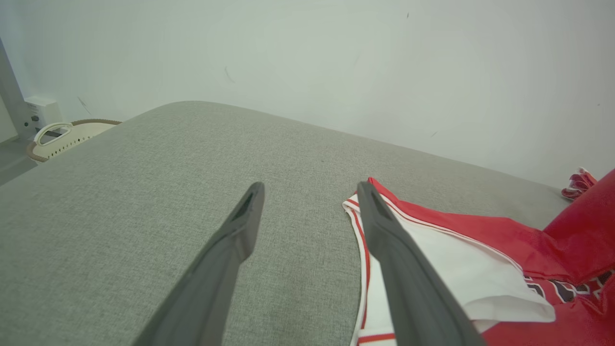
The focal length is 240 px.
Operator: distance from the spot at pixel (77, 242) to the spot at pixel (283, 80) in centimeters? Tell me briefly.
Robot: About 51.9 centimeters.
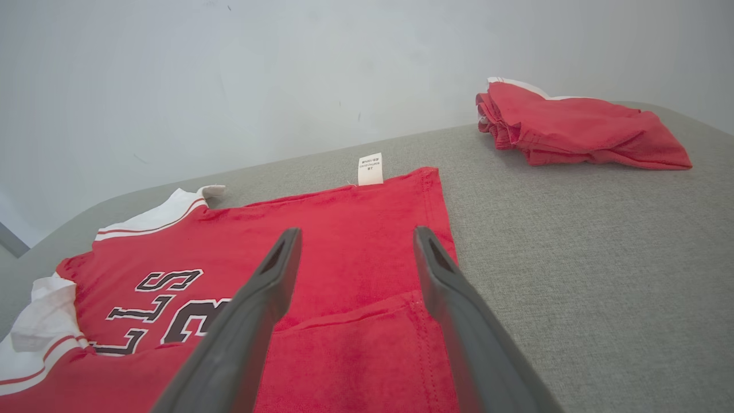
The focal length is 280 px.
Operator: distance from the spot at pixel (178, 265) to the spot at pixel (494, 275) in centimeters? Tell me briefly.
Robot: About 27.5 centimeters.
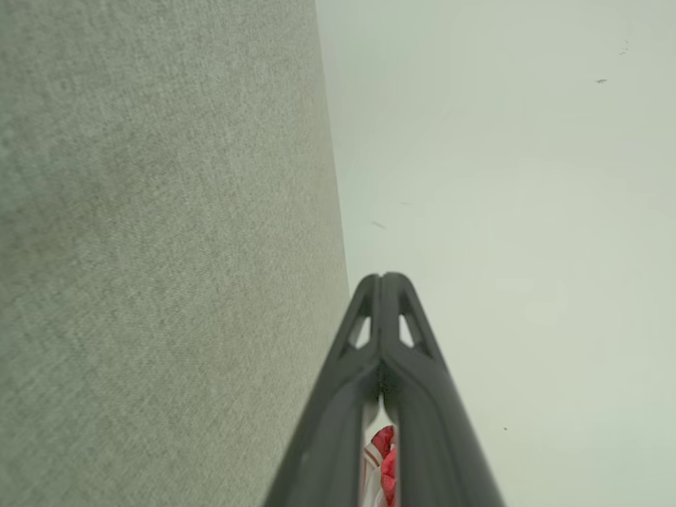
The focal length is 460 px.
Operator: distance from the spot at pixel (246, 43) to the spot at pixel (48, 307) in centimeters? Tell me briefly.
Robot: About 16.2 centimeters.
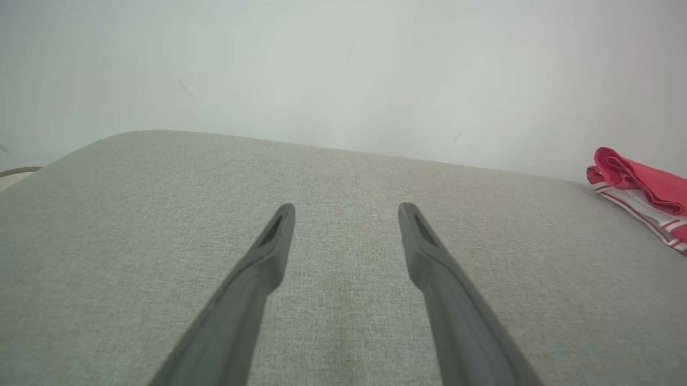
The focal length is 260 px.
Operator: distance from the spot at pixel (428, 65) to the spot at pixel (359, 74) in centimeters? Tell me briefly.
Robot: About 13.1 centimeters.
